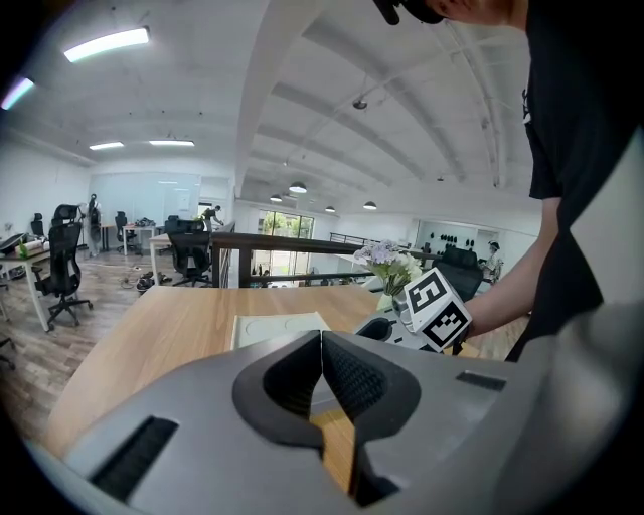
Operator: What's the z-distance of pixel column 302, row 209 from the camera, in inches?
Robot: About 244.9 inches.
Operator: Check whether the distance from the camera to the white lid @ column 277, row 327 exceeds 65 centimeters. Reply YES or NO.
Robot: NO.
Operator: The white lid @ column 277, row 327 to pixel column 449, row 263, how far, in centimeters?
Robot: About 172.3 centimeters.
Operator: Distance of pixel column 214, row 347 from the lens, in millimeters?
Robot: About 327 millimeters.
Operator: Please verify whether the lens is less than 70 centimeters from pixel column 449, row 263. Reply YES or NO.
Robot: NO.
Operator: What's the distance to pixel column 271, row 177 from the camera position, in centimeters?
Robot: About 544.5 centimeters.
